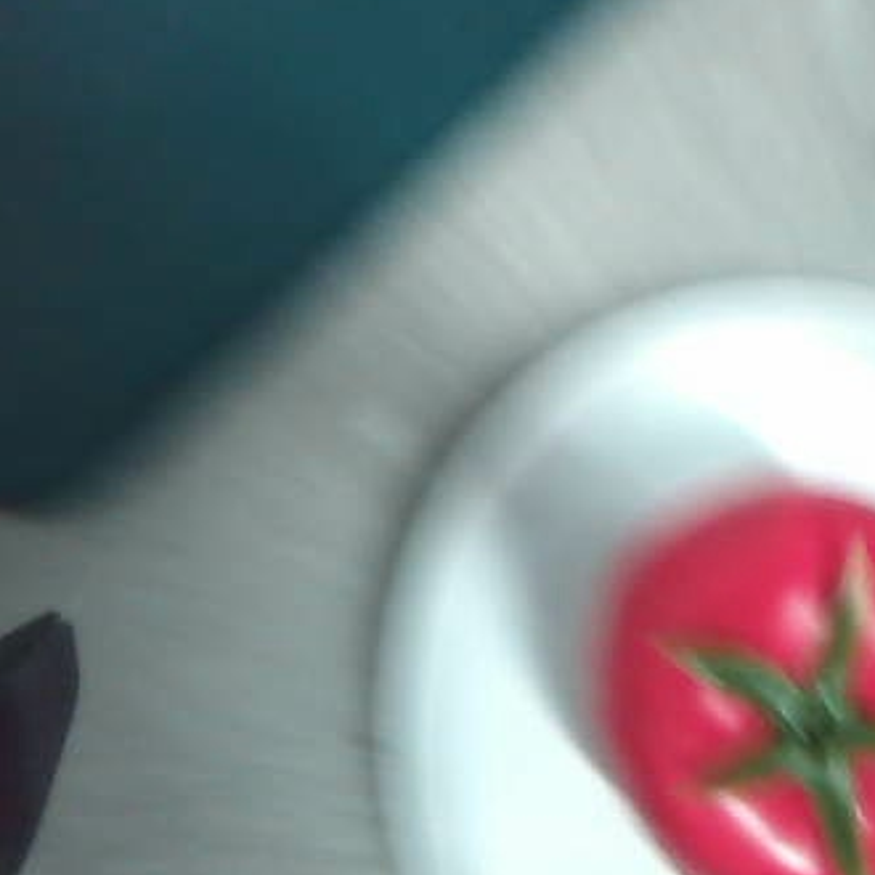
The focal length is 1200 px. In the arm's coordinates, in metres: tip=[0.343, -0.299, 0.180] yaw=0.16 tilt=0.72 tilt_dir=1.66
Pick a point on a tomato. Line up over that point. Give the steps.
Tomato: pixel (786, 706)
Where the gripper would land: (489, 728)
Gap right in the image ≈ 0.048 m
Gap up in the image ≈ -0.001 m
Image right, in the arm's axes = (cos(yaw), sin(yaw)) = (cos(0.16), sin(0.16)) = (0.987, 0.159)
Image up, in the arm's axes = (-sin(yaw), cos(yaw)) = (-0.159, 0.987)
Move = gap right · image right + gap up · image up = 0.048 · (0.987, 0.159) + (-0.001) · (-0.159, 0.987) = (0.048, 0.007) m
Target = tip + move = (0.343, -0.299) + (0.048, 0.007) = (0.391, -0.292) m
Distance to move = √(0.048² + 0.007²) = 0.049 m
Already lined up (within 0.02 m)? 0.049 ≥ 0.02, so no
